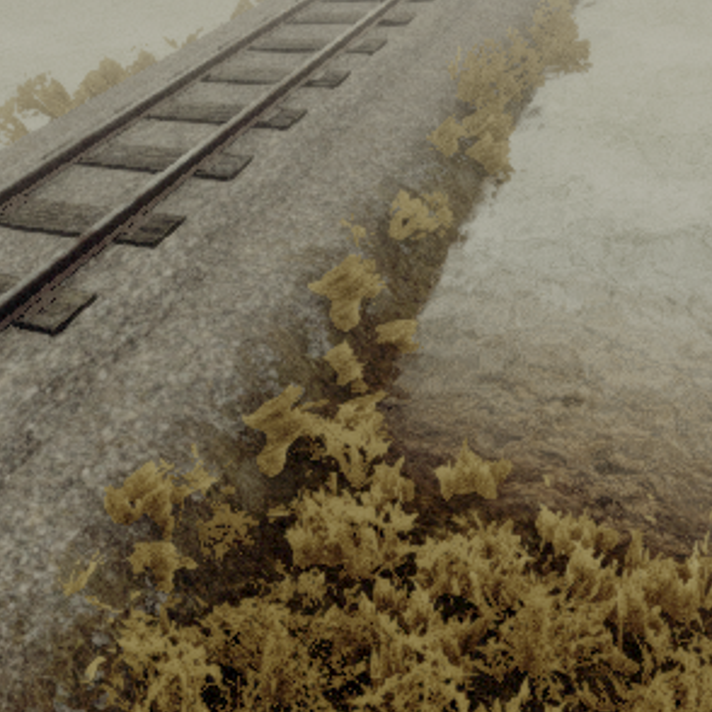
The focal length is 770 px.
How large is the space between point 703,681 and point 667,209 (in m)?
5.99

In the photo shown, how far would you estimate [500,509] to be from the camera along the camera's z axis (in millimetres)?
5209

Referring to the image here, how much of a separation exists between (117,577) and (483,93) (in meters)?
7.54

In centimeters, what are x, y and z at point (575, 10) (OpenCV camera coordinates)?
(385, -626, 1443)

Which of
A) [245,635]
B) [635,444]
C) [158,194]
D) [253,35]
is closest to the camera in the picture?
[245,635]

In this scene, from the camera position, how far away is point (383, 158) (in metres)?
8.42

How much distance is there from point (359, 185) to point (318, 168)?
1.99 feet

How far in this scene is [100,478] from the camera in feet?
15.5

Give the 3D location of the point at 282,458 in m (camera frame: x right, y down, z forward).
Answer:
(-0.50, 0.65, 5.00)

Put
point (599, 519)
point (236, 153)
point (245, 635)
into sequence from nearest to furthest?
1. point (245, 635)
2. point (599, 519)
3. point (236, 153)

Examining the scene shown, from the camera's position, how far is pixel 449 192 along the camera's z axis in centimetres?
846

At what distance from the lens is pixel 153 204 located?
7.25 meters

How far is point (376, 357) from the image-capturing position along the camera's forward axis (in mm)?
6428

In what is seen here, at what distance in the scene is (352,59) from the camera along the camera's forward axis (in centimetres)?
1070

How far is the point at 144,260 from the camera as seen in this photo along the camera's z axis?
6.55 meters

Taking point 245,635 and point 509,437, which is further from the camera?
point 509,437

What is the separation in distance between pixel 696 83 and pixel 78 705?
39.0ft

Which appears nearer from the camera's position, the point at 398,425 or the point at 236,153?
the point at 398,425

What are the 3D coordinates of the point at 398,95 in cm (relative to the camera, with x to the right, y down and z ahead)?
(49, -332, 985)

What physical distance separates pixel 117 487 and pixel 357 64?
7.67 meters

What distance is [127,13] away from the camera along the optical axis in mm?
18924

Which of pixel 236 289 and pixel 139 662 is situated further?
pixel 236 289

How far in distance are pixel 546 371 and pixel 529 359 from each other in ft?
0.62
